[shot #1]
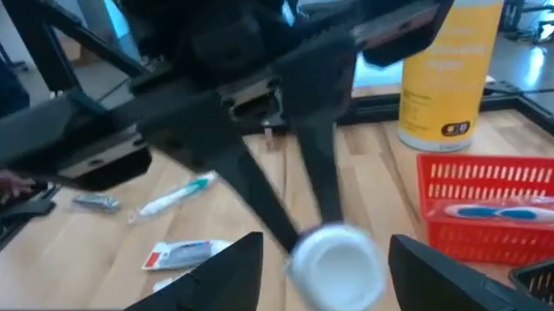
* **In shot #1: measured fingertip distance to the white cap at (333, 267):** 33 mm
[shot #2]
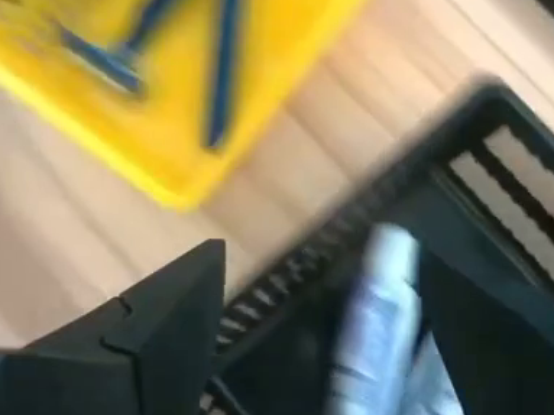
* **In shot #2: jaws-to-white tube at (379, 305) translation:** right 19 mm, then down 38 mm, then forward 35 mm
